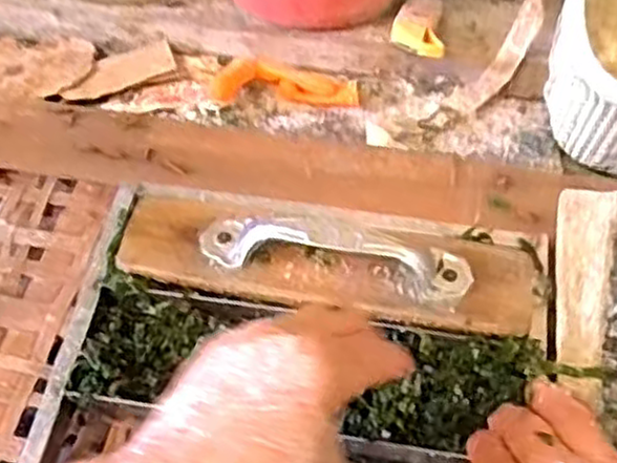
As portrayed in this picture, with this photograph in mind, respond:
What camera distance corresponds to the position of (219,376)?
0.902ft

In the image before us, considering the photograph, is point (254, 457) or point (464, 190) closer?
point (254, 457)

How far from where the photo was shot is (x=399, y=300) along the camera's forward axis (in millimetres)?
403

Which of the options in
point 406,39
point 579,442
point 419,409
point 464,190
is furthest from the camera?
point 406,39

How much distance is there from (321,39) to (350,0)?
0.136 ft

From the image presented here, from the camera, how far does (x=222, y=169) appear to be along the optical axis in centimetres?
48.6

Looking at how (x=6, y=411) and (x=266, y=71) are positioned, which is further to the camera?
(x=266, y=71)

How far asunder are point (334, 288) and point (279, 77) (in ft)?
0.820

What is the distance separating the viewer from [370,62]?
2.052ft

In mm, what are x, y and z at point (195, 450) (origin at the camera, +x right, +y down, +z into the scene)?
(-38, 73, 258)

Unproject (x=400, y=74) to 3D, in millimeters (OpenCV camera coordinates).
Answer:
(74, -127, 629)

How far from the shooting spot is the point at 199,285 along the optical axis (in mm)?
410

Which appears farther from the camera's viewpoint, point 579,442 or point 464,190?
point 464,190

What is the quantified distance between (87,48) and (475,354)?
42.2cm

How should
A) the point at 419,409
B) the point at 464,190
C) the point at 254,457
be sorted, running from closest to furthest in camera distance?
the point at 254,457 → the point at 419,409 → the point at 464,190

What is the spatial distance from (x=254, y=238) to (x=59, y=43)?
339mm

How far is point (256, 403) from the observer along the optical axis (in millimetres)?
263

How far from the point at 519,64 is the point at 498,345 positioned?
0.292 m

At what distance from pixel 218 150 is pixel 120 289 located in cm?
12.5

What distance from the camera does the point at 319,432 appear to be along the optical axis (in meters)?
0.267

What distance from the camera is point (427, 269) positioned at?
407 millimetres

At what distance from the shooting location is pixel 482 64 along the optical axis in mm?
617

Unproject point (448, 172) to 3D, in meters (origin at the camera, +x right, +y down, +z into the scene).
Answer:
(0.089, -0.037, 0.491)
